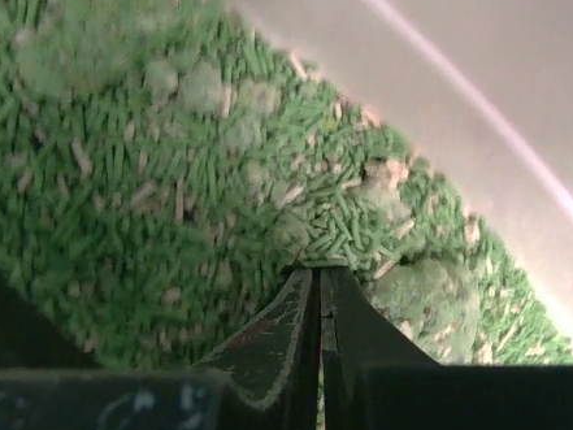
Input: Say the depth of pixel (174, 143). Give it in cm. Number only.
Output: 12.4
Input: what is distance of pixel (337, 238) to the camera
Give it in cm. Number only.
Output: 14.1
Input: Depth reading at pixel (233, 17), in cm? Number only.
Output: 12.7
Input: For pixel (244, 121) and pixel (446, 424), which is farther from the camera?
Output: pixel (244, 121)
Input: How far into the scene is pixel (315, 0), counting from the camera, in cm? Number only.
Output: 13.3
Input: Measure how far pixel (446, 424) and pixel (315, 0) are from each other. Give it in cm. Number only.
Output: 12.0
